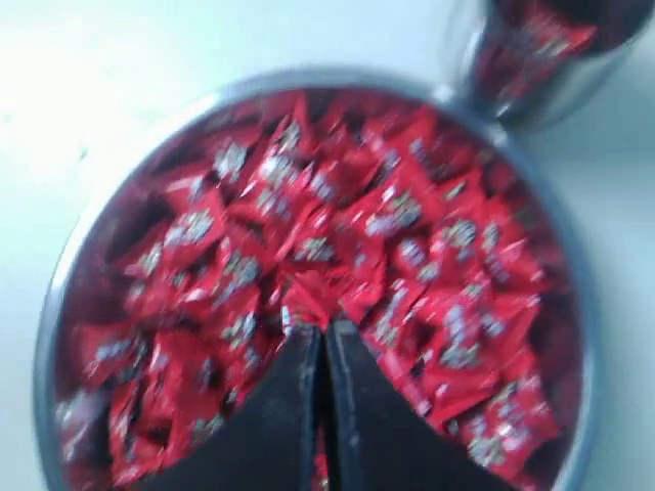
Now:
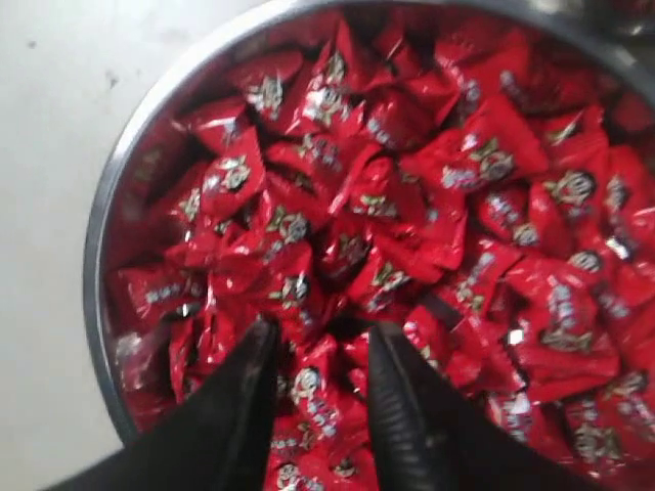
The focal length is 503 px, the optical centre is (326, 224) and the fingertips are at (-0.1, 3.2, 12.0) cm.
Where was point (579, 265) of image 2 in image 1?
[467, 294]
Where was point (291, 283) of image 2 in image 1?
[241, 322]
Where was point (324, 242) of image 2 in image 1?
[269, 289]
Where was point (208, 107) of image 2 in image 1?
[178, 170]
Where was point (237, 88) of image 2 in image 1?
[206, 154]
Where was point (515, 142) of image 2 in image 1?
[422, 194]
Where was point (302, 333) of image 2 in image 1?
[245, 376]
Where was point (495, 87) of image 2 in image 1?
[408, 153]
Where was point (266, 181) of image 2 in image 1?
[226, 229]
